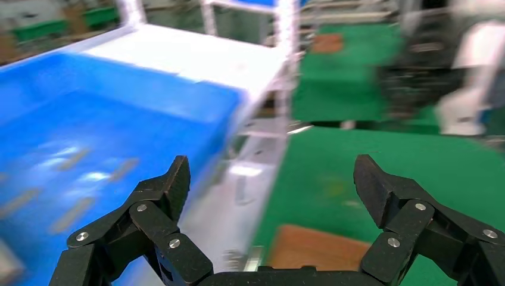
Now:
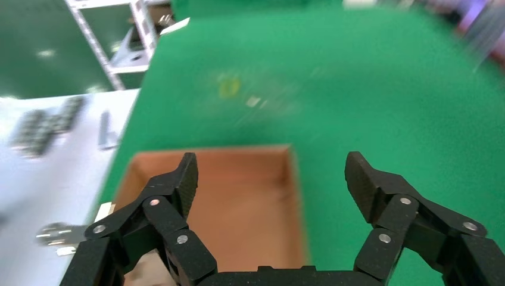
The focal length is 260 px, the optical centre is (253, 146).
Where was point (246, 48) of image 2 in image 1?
[349, 158]
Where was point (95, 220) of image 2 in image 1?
[251, 255]
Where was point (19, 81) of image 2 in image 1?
hidden
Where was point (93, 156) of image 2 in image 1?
[233, 207]
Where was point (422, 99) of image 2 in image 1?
hidden
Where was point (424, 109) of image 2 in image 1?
hidden
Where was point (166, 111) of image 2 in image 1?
[292, 195]
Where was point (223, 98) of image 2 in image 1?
[330, 195]
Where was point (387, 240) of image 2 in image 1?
on the gripper
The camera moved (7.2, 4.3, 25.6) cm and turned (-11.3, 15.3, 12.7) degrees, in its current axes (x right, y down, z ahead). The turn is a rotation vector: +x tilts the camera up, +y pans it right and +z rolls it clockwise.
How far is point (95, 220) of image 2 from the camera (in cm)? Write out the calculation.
Same point in image 1: (251, 255)
Lens distortion: small
Without the rotation = (251, 255) rotated by (11.3, -15.3, -12.7) degrees = (201, 206)
Shift in x = 201 - 95 = 106 px
Pixels from centre = 201 - 253 = -52 px
Depth = (focal length · move right - pixels from centre · move ahead) / shift = (260 · 7.2 - (-52) · 25.6) / 106 = (1872 - (-1331.2)) / 106 = 3203.2 / 106 = 30.2 cm
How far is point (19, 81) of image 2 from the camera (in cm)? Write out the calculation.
Same point in image 1: hidden, so can't triangulate
Estimated depth ≈ 196.6 cm
